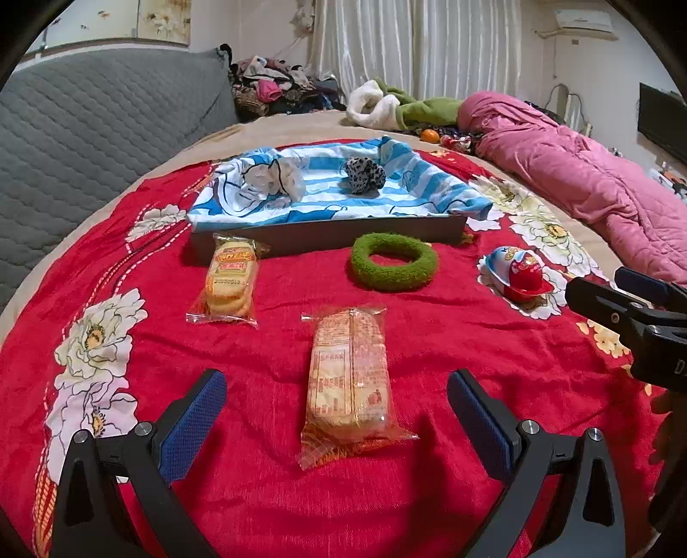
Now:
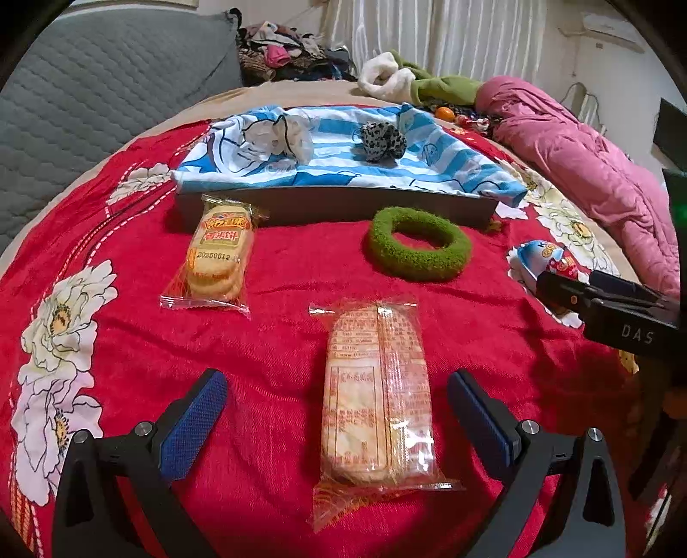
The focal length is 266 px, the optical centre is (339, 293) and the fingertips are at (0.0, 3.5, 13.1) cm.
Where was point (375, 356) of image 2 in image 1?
[347, 343]
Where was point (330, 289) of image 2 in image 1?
[319, 303]
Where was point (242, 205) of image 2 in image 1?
[247, 241]
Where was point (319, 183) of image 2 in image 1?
[308, 219]
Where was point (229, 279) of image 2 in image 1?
[241, 299]
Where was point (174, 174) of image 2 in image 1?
[188, 216]
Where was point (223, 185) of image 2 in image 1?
[230, 225]
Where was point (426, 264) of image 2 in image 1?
[395, 277]
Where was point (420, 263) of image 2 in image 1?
[390, 277]
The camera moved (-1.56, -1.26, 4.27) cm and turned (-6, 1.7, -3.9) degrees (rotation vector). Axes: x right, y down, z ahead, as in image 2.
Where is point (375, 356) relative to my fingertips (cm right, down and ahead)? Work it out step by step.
Match in image 1: (347, 343)
Lens distortion: small
Without the rotation = (347, 343) rotated by (6, -1.7, 3.9) degrees = (337, 315)
Shift in y = 315 − 356 = -41 px
Pixels from centre = 315 − 293 = 22 px
Depth = (focal length × move down − pixels from centre × move ahead) ÷ shift = (266 × (-1.26) − 22 × 4.27) ÷ (-41) = (-335.16 − 93.94) ÷ (-41) = -429.1 ÷ (-41) = 10.5 cm
Right of the camera = (x − centre x) × depth ÷ focal length = (375 − 339) × 10.5 ÷ 266 = 1.4 cm
Down from the camera = (y − centre y) × depth ÷ focal length = (356 − 293) × 10.5 ÷ 266 = 2.5 cm
Offset = (right, down, depth) − fingertips = (1.4, 2.5, 10.5) − (0.0, 3.5, 13.1) = (1.4, -1.0, -2.6) cm
Would closing now pinch that exact spot? maybe
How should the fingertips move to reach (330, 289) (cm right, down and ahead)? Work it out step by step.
Match in image 1: (319, 303)
Lens distortion: small
Without the rotation = (319, 303) rotated by (6, -1.7, 3.9) degrees = (311, 273)
Shift in x = 311 − 330 = -19 px
Pixels from centre = 311 − 339 = -28 px
Depth = (focal length × move right − pixels from centre × move ahead) ÷ shift = (266 × (-1.56) − (-28) × 4.27) ÷ (-19) = (-414.96 − (-119.56)) ÷ (-19) = -295.4 ÷ (-19) = 15.5 cm
Right of the camera = (x − centre x) × depth ÷ focal length = (330 − 339) × 15.5 ÷ 266 = -0.5 cm
Down from the camera = (y − centre y) × depth ÷ focal length = (289 − 293) × 15.5 ÷ 266 = -0.2 cm
Offset = (right, down, depth) − fingertips = (-0.5, -0.2, 15.5) − (0.0, 3.5, 13.1) = (-0.5, -3.7, 2.4) cm
Would closing now pinch that exact spot? no
